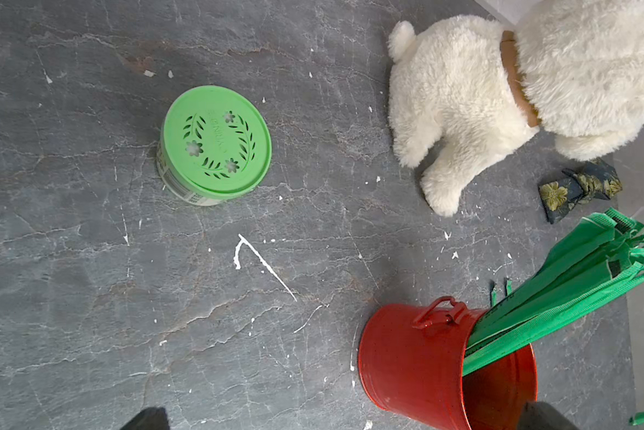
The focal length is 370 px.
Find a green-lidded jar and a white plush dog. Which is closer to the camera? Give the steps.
Green-lidded jar: at (213, 153), depth: about 22.8 cm
White plush dog: at (581, 73), depth: about 28.0 cm
Depths: 22.8 < 28.0
Closer: green-lidded jar
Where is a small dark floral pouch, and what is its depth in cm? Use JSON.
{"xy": [589, 183], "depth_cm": 57.6}
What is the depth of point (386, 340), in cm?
30.7
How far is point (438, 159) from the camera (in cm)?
38.0
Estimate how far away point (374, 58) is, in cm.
38.9
